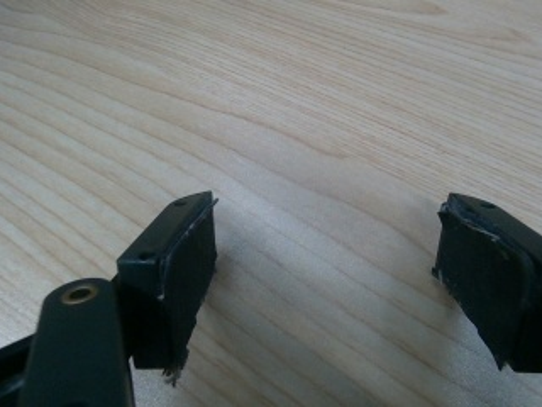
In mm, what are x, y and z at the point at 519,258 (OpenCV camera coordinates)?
(43, 10, 61)

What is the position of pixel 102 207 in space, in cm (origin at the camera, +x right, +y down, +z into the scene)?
(-5.4, 0.1, 12.0)

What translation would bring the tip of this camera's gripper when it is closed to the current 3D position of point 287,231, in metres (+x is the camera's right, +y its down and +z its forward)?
(-0.010, 0.002, 0.001)

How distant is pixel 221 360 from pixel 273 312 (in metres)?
0.018

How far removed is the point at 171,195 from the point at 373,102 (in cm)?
8.0

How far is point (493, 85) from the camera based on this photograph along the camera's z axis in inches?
5.40

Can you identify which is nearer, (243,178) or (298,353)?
(298,353)

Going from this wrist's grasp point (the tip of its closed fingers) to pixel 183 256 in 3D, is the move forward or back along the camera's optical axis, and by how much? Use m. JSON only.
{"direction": "back", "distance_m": 0.039}

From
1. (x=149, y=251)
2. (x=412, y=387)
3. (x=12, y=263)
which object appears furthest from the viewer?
(x=12, y=263)

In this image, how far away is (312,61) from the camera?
5.81 inches

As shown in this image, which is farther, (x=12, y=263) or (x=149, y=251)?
(x=12, y=263)

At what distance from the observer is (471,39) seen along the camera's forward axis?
0.492 feet

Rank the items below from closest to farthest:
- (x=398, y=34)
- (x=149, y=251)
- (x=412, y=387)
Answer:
(x=149, y=251)
(x=412, y=387)
(x=398, y=34)

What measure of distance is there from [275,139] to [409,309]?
0.070 metres

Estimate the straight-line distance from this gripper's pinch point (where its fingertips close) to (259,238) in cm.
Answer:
1.9

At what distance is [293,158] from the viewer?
0.412 feet

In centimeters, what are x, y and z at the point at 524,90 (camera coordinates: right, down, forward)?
(9.7, -4.3, 13.5)

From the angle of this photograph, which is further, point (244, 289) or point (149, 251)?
point (244, 289)

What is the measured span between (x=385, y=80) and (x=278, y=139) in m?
0.050

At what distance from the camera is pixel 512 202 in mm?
113

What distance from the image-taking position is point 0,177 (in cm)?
12.8

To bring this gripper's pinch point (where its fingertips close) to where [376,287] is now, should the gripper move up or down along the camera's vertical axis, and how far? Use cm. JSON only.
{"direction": "down", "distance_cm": 1.7}

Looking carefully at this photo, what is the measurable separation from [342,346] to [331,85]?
95 mm

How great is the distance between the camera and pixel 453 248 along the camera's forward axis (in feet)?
0.273

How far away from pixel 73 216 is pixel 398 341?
0.104 m

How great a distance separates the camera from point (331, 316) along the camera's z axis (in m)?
0.100

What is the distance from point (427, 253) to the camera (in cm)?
10.7
